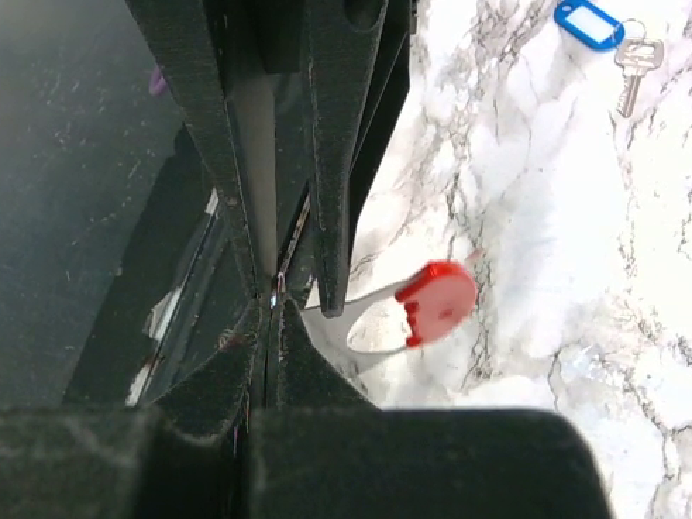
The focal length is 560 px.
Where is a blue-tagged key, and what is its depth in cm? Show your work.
Location: (599, 31)
Edge pixels: (579, 39), (599, 8)
Span in pixels = √((599 − 579)² + (39 − 8)²) = 37 px
Real span ≈ 2.4 cm
Depth = focal length × real span ÷ span in pixels = 560 × 2.4 ÷ 37 = 36.3 cm
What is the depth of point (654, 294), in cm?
28.5
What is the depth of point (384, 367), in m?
0.32
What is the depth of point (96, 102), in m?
0.49
